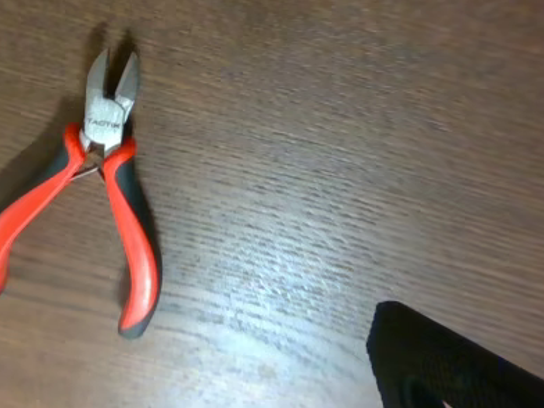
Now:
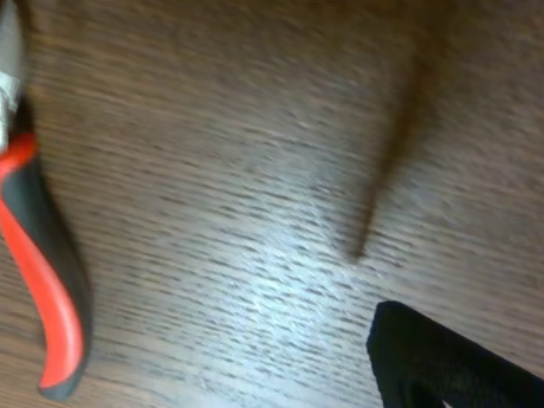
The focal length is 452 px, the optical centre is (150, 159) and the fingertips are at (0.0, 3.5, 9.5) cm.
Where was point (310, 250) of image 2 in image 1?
[314, 215]
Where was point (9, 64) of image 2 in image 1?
[130, 92]
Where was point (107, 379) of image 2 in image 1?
[163, 327]
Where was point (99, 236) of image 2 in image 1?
[169, 211]
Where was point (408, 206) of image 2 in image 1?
[376, 181]
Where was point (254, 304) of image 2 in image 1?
[276, 257]
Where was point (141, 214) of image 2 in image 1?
[201, 194]
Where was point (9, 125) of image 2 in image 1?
[122, 132]
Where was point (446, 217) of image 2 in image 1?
[402, 188]
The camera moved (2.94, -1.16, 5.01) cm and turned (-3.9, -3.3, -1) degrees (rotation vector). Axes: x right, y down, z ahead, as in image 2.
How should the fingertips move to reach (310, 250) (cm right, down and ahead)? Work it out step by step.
Match in image 1: (314, 215)
Lens distortion: small
With the camera's turn undone = (314, 215) rotated by (3.9, 3.3, 1) degrees = (342, 188)
Parallax in y = 188 - 250 = -62 px
Pixels from centre = 188 - 159 = 29 px
Depth = (focal length × move down - pixels from centre × move ahead) / parallax = (452 × (-1.16) - 29 × 5.01) / (-62) = (-524.32 - 145.29) / (-62) = -669.61 / (-62) = 10.8 cm
Right of the camera = (x - centre x) × depth / focal length = (310 - 150) × 10.8 / 452 = 3.8 cm
Down from the camera = (y - centre y) × depth / focal length = (250 - 159) × 10.8 / 452 = 2.2 cm
From the fingertips = (right, down, depth) - fingertips = (3.8, 2.2, 10.8) - (0.0, 3.5, 9.5) = (3.8, -1.3, 1.3) cm
Between the fingers? no
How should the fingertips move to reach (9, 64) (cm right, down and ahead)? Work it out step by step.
Match in image 1: (130, 92)
Lens distortion: small
With the camera's turn undone = (130, 92) rotated by (3.9, 3.3, 1) degrees = (157, 60)
Parallax in x = 157 - 9 = 148 px
Pixels from centre = 157 - 150 = 7 px
Depth = (focal length × move right - pixels from centre × move ahead) / parallax = (452 × 2.94 - 7 × 5.01) / 148 = (1328.88 - 35.07) / 148 = 1293.81 / 148 = 8.7 cm
Right of the camera = (x - centre x) × depth / focal length = (9 - 150) × 8.7 / 452 = -2.7 cm
Down from the camera = (y - centre y) × depth / focal length = (64 - 159) × 8.7 / 452 = -1.8 cm
From the fingertips = (right, down, depth) - fingertips = (-2.7, -1.8, 8.7) - (0.0, 3.5, 9.5) = (-2.7, -5.3, -0.8) cm
Between the fingers? no
